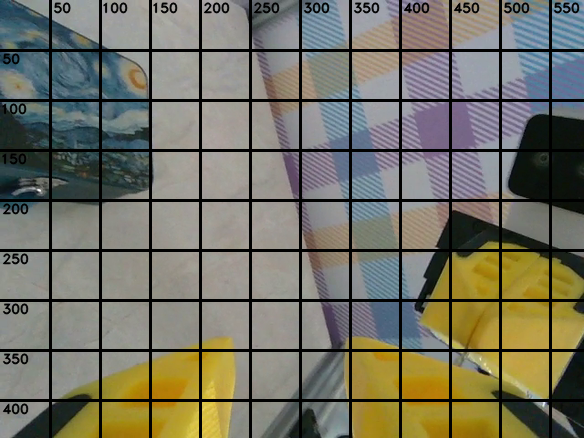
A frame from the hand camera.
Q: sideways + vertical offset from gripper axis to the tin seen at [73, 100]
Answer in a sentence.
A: Relative to where the gripper currently aims, the tin seen at [73, 100] lies 17.0 cm to the left and 3.4 cm up.
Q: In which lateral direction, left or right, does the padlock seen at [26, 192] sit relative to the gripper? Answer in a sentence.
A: To line up with the padlock seen at [26, 192], the gripper must shift left.
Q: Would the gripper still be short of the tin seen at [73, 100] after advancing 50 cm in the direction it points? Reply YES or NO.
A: NO
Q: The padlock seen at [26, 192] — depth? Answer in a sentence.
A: Measured from the camera, the padlock seen at [26, 192] is 27.8 cm away.
